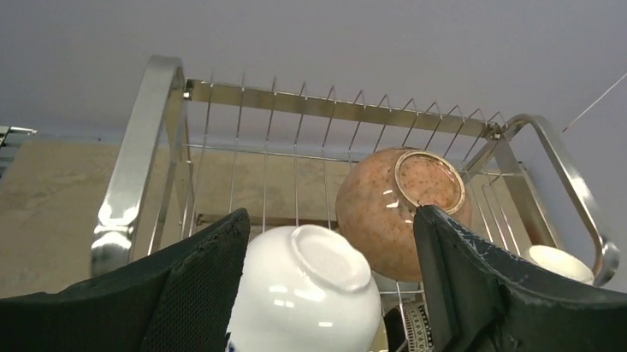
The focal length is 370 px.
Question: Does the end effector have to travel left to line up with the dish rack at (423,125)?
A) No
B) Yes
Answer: A) No

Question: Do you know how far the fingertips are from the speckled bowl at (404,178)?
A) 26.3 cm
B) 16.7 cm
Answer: B) 16.7 cm

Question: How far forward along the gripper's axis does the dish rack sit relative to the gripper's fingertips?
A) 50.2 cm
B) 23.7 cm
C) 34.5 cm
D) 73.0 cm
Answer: B) 23.7 cm

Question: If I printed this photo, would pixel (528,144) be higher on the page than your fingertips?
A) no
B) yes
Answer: B) yes

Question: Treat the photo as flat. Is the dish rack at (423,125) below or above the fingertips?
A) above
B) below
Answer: A) above

